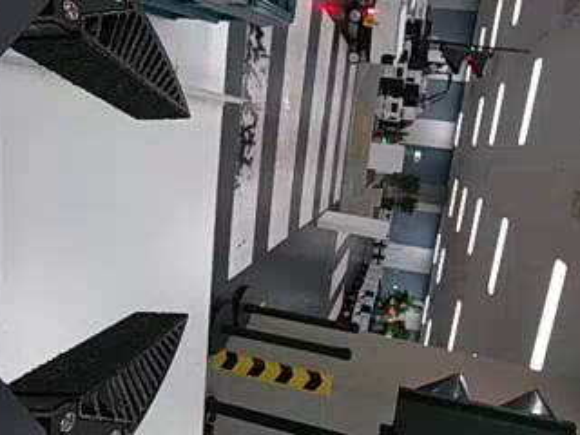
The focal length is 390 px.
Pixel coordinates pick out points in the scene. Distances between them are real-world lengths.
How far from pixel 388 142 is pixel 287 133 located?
6.449 meters

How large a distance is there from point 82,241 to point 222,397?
90.43 inches

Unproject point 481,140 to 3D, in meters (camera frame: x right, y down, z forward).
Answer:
(4.532, -1.833, 8.903)

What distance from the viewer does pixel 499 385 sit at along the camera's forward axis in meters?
2.527

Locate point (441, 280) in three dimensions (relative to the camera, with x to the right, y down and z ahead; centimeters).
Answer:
(446.9, 184.5, 1123.1)

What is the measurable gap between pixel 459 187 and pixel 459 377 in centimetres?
1029.6

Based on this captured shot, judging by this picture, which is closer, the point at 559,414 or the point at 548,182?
the point at 559,414

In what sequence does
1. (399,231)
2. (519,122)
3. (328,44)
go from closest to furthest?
(328,44)
(519,122)
(399,231)

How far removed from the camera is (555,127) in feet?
14.340

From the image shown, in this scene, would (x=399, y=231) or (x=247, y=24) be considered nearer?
(x=247, y=24)

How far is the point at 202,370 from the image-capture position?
74.3 cm

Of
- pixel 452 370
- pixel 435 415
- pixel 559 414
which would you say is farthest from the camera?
pixel 452 370

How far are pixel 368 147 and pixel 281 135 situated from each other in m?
5.079

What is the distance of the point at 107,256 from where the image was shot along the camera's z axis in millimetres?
467

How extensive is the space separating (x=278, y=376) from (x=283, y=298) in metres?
1.666

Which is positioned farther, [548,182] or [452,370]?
[548,182]

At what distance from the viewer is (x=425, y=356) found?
9.245ft

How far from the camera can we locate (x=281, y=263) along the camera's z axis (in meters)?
3.843

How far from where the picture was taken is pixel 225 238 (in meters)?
2.550

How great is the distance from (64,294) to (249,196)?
7.872 ft

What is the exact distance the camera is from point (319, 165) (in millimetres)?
4741

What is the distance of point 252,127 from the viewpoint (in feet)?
8.715

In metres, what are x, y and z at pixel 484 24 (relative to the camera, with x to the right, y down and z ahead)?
(5.484, -5.456, 10.508)
